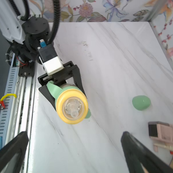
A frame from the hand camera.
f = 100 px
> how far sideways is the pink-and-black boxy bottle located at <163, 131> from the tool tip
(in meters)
right by 0.314 m
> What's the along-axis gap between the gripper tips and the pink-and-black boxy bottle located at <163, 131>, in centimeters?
17.4 cm
